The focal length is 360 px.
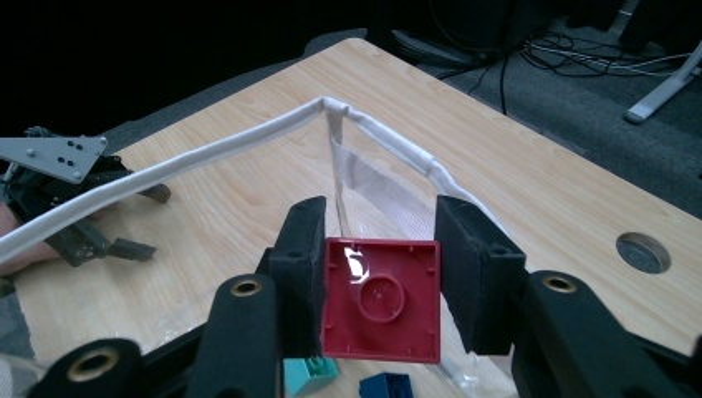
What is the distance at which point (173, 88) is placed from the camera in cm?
130.9

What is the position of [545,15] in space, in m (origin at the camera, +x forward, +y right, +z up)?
(1.731, 0.947, 0.888)

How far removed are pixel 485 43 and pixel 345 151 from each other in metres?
1.63

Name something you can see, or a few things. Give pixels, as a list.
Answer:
- clear bag [249, 145]

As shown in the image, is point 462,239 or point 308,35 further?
point 308,35

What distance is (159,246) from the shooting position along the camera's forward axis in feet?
1.31

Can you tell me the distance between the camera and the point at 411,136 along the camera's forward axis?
1.612 feet

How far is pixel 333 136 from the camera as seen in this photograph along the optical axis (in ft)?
0.76

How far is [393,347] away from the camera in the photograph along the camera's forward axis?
0.09 meters

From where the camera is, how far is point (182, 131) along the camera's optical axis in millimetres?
518

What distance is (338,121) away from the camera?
0.735 ft

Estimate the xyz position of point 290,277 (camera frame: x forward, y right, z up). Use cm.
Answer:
(7.2, -1.2, -1.6)

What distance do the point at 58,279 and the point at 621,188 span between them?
0.64m

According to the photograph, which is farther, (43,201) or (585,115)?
(585,115)

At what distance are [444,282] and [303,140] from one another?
424mm

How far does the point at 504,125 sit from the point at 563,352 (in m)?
0.50

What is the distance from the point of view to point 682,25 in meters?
1.61

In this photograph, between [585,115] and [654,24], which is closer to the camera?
[585,115]
